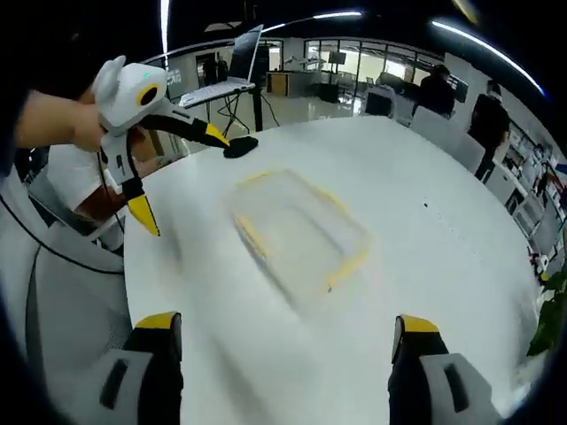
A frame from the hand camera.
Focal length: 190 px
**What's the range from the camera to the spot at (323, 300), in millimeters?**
I'd say 216mm.

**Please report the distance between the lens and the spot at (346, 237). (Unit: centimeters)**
27.8cm, roughly.

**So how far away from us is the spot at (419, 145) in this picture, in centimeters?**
56.9cm, roughly.

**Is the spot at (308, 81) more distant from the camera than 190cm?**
yes

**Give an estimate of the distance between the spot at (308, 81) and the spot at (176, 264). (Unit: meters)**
That's roughly 5.117m.

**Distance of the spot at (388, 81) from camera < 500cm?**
yes

